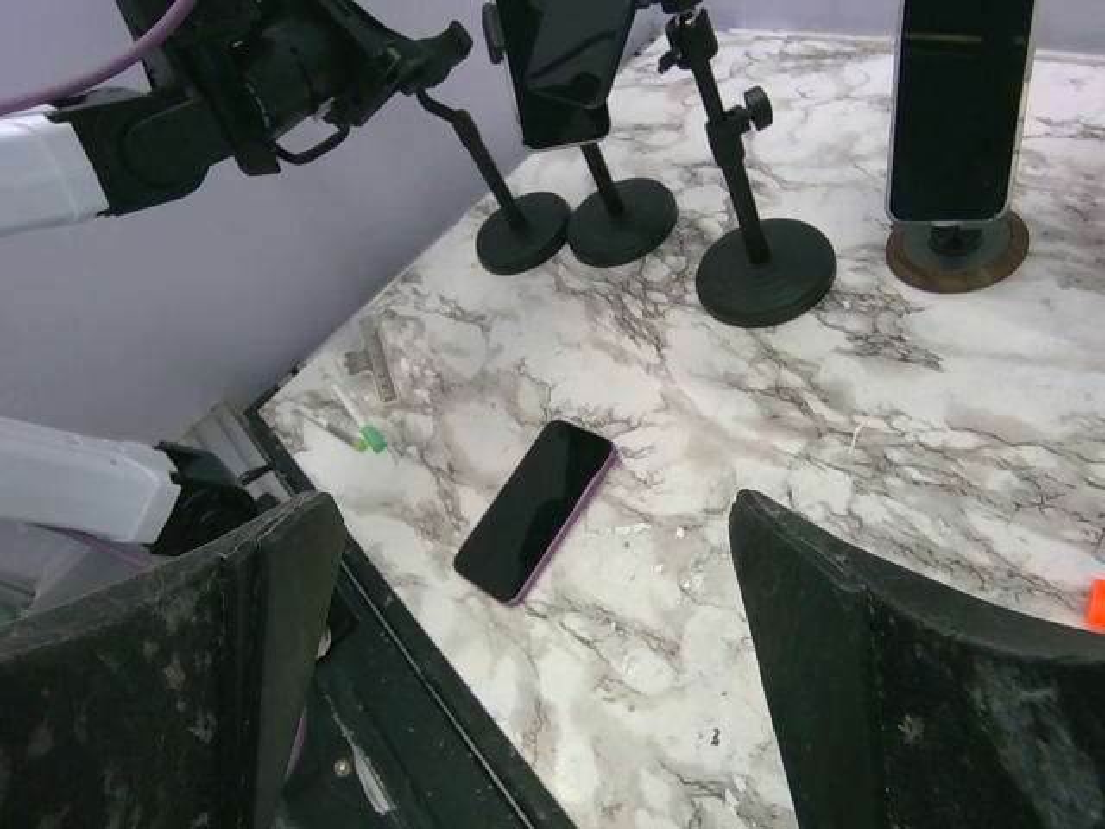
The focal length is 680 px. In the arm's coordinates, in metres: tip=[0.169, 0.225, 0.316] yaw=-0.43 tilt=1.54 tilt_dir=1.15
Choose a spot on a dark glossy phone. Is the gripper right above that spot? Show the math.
Dark glossy phone: pixel (580, 35)
Going straight down, the gripper lands at: (758, 773)
Gap right in the picture ≈ 0.005 m (as if seen from straight overhead; perspective puts the point's pixel left of the landing spot)
Gap up in the picture ≈ 0.346 m
Picture right, in the arm's axes = (cos(yaw), sin(yaw)) = (cos(-0.43), sin(-0.43)) = (0.909, -0.417)
Picture up, in the arm's axes = (-sin(yaw), cos(yaw)) = (0.417, 0.909)
Move = gap right * picture right + gap up * picture up = 0.005 * (0.909, -0.417) + 0.346 * (0.417, 0.909) = (0.149, 0.312) m
New position = tip + move = (0.169, 0.225) + (0.149, 0.312) = (0.318, 0.537) m
Distance to move = sqrt(0.149^2 + 0.312^2) = 0.346 m
Lined up (within 0.02 m)? 0.346 >= 0.02, so no
